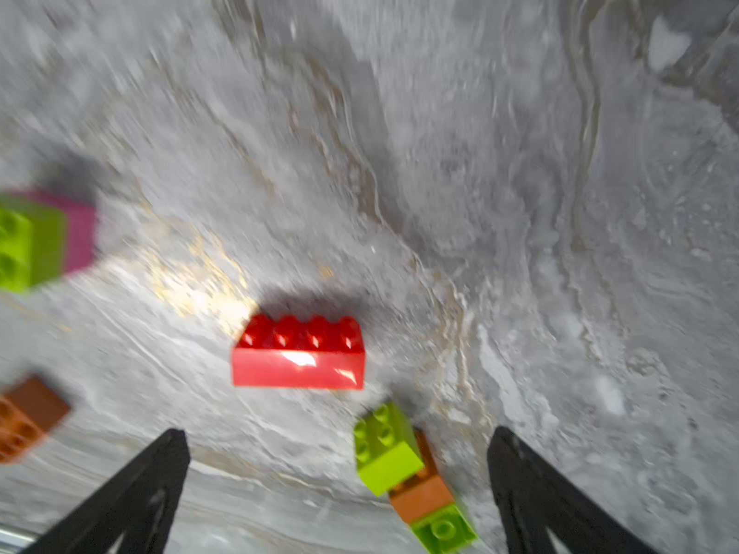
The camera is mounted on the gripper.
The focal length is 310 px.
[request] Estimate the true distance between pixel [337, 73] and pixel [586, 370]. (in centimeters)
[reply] 21 cm
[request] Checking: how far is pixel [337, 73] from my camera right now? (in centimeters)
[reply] 14 cm
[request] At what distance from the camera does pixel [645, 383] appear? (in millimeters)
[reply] 212 mm
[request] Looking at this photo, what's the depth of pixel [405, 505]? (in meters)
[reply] 0.18 m
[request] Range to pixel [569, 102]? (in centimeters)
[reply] 16 cm
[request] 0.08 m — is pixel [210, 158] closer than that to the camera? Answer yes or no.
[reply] No
